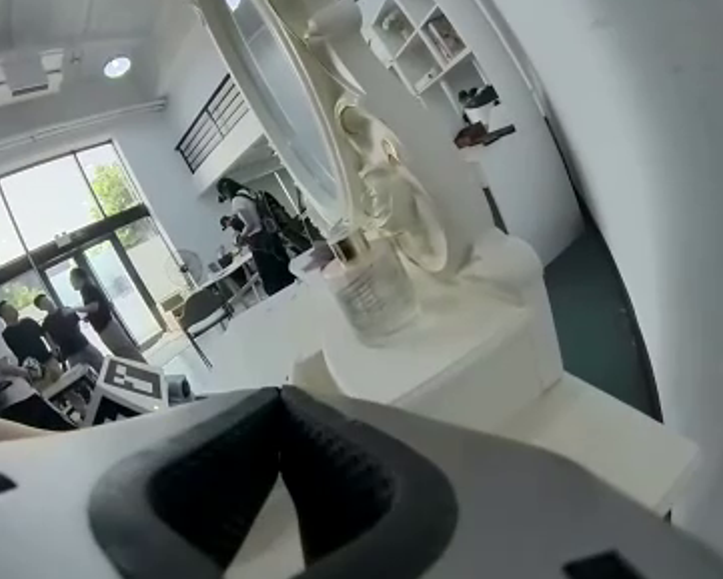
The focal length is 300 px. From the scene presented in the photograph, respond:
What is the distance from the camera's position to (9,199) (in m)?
2.660

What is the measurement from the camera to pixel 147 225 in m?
4.733

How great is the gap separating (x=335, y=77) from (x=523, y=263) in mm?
215

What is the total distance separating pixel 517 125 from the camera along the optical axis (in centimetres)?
156.0

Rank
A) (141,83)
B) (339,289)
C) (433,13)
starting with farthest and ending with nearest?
(141,83), (433,13), (339,289)

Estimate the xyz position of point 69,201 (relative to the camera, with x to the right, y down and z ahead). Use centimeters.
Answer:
(-501.0, -141.9, 353.9)

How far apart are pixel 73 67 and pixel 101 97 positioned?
800 millimetres

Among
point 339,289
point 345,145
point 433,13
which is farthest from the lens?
point 433,13

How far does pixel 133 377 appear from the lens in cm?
21.0

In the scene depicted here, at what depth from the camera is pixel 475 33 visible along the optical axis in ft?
4.439

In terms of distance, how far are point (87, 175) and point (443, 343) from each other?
21.069ft

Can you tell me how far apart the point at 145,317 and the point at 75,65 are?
481.6 centimetres

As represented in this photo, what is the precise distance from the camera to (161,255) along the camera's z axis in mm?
4935

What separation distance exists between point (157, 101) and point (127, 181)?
1.825 meters

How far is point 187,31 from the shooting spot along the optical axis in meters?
3.465

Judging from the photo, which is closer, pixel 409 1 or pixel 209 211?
pixel 409 1

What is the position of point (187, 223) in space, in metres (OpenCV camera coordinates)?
(-3.411, -1.267, 5.202)

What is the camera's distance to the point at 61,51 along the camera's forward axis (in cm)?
219.2

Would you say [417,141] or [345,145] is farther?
[345,145]

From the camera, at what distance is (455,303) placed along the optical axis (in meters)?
0.262

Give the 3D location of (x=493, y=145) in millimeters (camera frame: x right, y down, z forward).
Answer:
(776, -776, 1593)

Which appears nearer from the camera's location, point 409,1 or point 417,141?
point 417,141

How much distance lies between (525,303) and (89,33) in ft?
20.759
